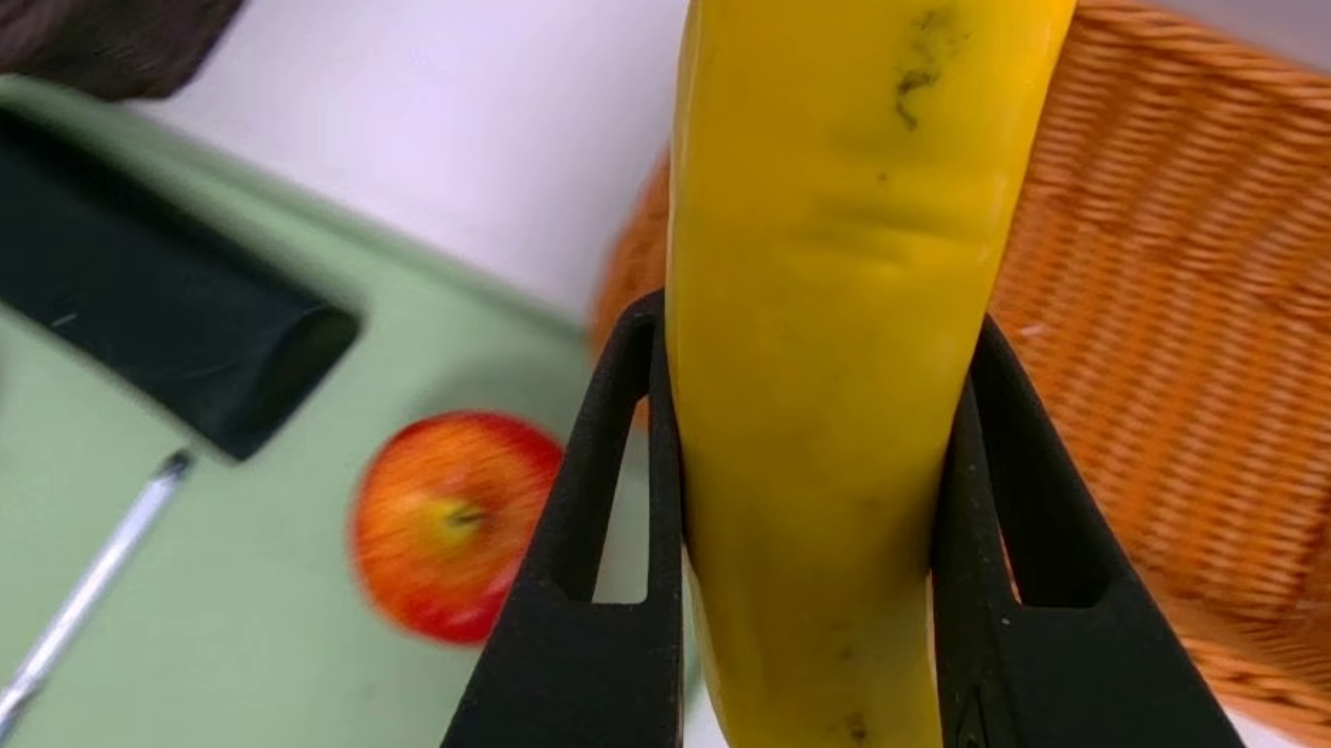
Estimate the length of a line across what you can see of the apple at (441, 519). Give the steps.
Actual size ≈ 6.7 cm
Edges: (400, 624), (485, 412)
Size in the image = √((485 − 400)² + (624 − 412)²) = 228 px
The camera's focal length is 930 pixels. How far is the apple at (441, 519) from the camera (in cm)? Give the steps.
Distance = focal length × actual size ÷ size in the image = 930 × 6.7 ÷ 228 = 27.3 cm
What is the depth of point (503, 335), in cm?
36.0
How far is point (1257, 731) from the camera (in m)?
0.322
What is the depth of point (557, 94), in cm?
39.1
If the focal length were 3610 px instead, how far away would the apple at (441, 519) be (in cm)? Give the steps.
Distance = focal length × actual size ÷ size in the image = 3610 × 6.7 ÷ 228 = 106.1 cm
